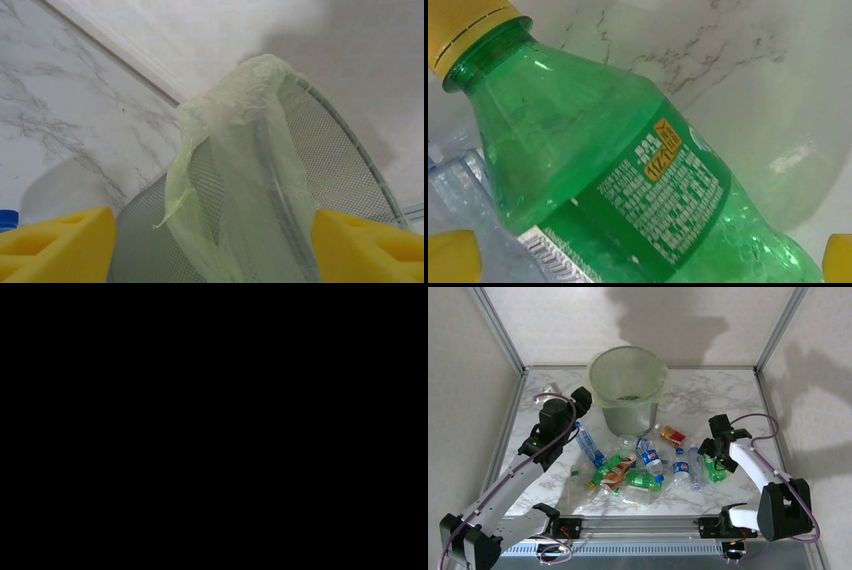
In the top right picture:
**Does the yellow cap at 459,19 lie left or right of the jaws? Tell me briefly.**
Left, I think.

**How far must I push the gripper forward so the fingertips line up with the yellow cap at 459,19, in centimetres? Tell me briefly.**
About 2.4 centimeters.

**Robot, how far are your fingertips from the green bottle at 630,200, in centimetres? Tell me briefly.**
About 1.6 centimeters from the green bottle at 630,200.

